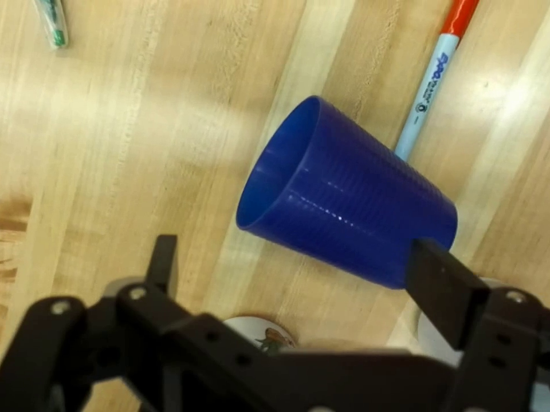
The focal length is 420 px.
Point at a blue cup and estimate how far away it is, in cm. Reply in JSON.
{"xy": [337, 201], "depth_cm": 18.9}
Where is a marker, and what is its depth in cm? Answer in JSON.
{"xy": [454, 35], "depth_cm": 23.7}
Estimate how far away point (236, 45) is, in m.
0.258
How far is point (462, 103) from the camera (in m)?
0.256
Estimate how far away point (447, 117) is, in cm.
25.9
